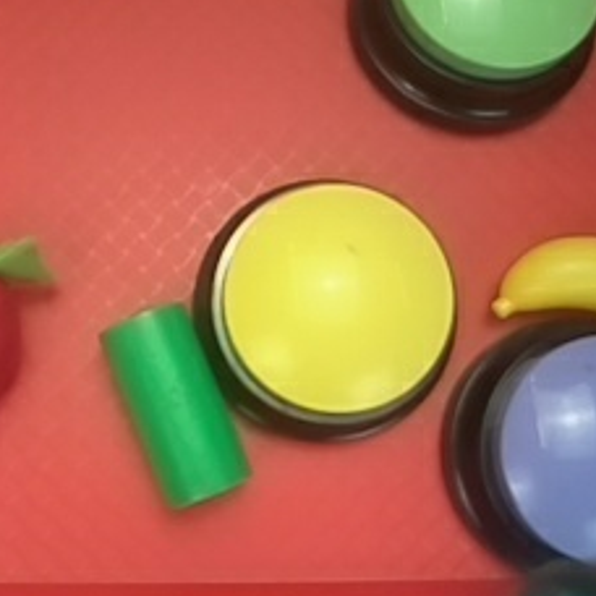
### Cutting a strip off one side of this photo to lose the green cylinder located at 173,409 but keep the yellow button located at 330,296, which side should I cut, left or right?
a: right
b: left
b

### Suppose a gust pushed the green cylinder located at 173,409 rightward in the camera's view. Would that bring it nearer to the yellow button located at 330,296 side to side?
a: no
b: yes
b

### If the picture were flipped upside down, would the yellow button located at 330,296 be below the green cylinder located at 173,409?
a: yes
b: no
a

